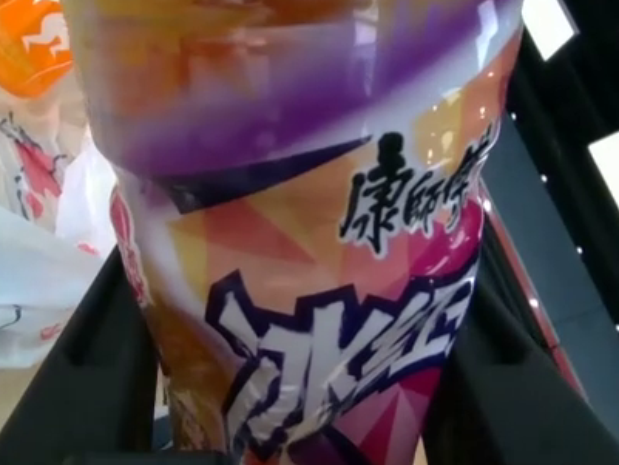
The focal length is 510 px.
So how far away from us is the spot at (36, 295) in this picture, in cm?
roughly 17.5 cm

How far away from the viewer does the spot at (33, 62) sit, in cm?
roughly 24.4 cm

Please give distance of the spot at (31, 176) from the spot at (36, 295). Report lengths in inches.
roughly 5.1 in

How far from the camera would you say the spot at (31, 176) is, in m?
roughly 0.276 m

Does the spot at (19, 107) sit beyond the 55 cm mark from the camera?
nope

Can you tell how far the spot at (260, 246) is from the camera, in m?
roughly 0.065 m

